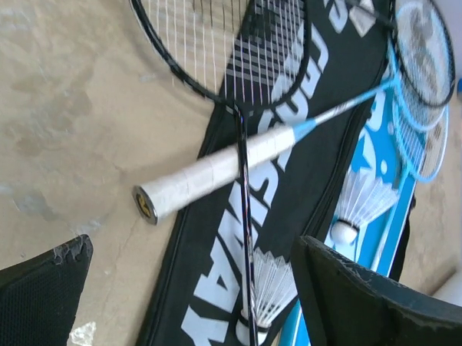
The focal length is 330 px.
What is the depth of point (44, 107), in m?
0.20
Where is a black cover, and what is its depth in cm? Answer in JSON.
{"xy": [297, 183], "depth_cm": 34.4}
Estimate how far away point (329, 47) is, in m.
0.39
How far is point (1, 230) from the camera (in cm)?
18.7
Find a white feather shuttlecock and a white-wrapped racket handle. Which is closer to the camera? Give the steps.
White feather shuttlecock: at (369, 196), depth ~ 35.6 cm
White-wrapped racket handle: at (170, 192), depth ~ 22.8 cm
Compare the depths: 22.8 < 35.6
Closer: white-wrapped racket handle
